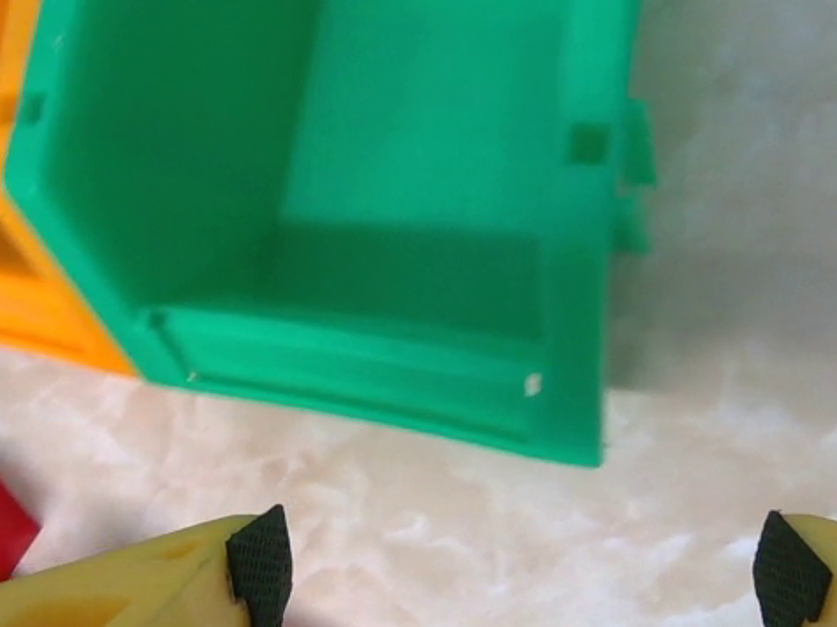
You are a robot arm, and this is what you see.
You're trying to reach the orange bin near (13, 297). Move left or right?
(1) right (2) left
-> 2
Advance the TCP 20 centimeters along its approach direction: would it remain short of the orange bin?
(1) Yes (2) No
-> 2
